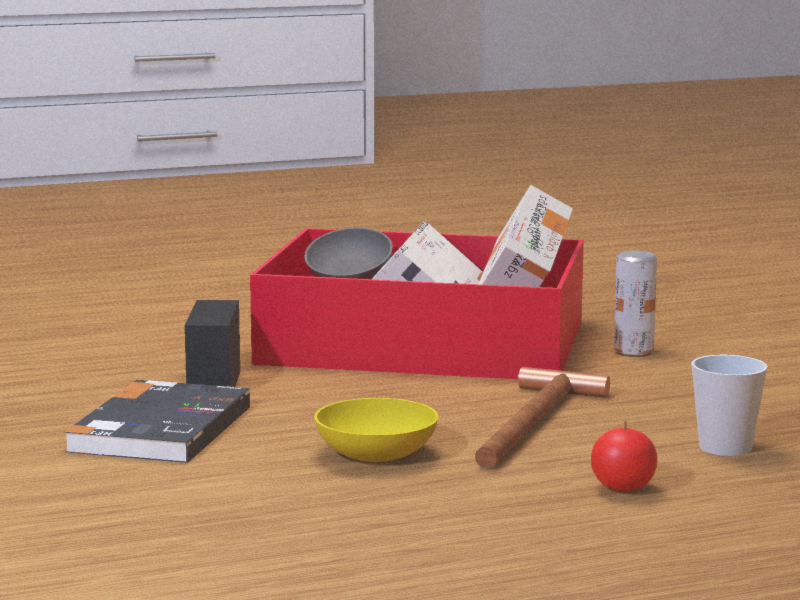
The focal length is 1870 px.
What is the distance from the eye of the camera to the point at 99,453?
2.070 meters

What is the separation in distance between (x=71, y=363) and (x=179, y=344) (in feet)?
0.527

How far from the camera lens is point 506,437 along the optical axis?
2060 mm

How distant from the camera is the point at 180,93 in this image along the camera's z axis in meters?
3.736

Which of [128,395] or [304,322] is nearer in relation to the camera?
[128,395]

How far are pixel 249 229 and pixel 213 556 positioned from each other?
60.18 inches

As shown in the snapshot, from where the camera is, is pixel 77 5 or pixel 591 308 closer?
pixel 591 308

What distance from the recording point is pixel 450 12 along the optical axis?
16.245ft

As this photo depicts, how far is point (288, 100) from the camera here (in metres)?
3.810

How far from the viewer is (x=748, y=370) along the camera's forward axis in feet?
6.901

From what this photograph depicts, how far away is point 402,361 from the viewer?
2.384 meters

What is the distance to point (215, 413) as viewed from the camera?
7.017ft

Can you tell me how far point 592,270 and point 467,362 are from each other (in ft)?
2.098

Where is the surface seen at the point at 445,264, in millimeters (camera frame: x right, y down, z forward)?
(61, -48, 2499)

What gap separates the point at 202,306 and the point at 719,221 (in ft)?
4.273

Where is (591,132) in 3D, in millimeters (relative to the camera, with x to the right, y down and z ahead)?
(445, -389, 4338)

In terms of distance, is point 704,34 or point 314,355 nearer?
point 314,355
